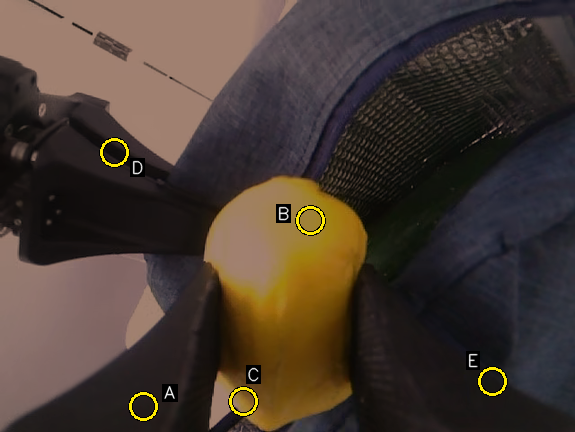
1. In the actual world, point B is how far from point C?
Around 4.7 cm
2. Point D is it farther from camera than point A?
Yes
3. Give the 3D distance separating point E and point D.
Around 16.0 cm
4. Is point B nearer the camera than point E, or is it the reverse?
Point E
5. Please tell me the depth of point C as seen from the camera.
Around 10.6 cm
